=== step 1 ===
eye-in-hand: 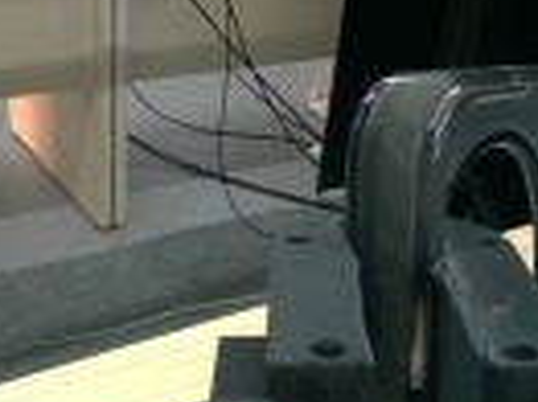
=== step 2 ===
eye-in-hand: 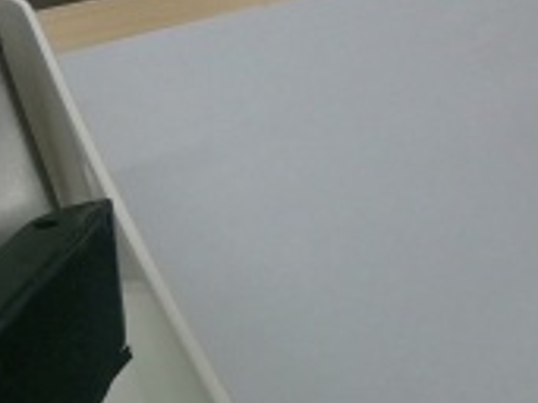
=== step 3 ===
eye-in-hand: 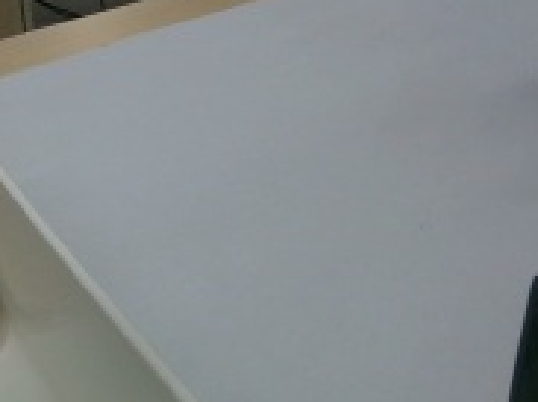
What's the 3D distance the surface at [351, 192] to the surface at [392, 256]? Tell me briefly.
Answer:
My estimate is 0.05 m.
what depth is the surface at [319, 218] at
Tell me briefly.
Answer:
The camera is 0.33 m from the surface at [319, 218].
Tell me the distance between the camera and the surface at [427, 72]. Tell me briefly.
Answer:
0.47 m from the camera.
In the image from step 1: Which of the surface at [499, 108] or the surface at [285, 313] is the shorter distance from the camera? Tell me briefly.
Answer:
The closer one is the surface at [285, 313].
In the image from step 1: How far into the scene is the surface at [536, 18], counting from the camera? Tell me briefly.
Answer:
About 1.44 m.
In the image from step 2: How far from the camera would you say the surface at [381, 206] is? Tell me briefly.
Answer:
0.31 m or so.
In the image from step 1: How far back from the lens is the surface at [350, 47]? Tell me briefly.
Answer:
Roughly 1.60 m.
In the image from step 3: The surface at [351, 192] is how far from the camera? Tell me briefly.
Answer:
0.35 m.
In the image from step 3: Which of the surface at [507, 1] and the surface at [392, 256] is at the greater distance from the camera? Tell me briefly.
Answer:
The surface at [507, 1] lies farther out.
